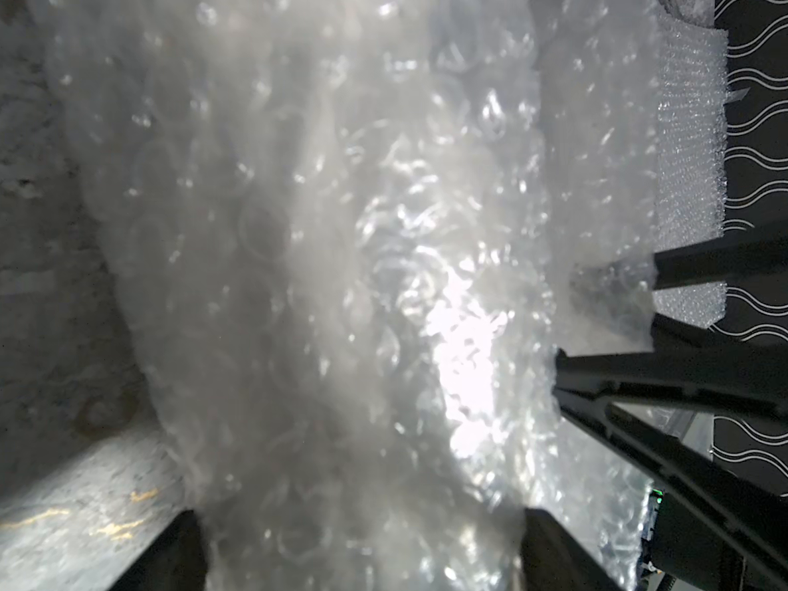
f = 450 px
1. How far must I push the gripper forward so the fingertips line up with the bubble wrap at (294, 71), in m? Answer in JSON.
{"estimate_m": 0.008}
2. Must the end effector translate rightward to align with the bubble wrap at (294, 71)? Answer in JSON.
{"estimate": false}
